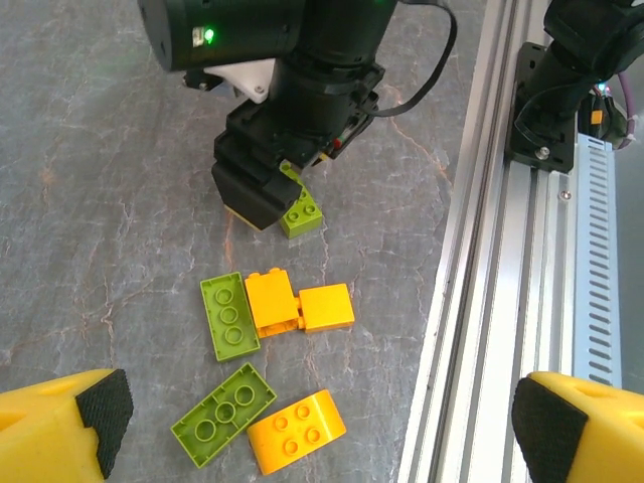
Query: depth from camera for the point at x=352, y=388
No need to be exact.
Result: About 29 centimeters.
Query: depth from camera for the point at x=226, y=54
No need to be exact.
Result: About 17 centimeters.
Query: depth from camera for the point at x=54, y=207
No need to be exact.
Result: About 34 centimeters.
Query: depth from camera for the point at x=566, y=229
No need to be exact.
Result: About 38 centimeters.
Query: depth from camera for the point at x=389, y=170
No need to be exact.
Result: About 39 centimeters.
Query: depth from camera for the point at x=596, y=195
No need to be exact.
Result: About 40 centimeters.
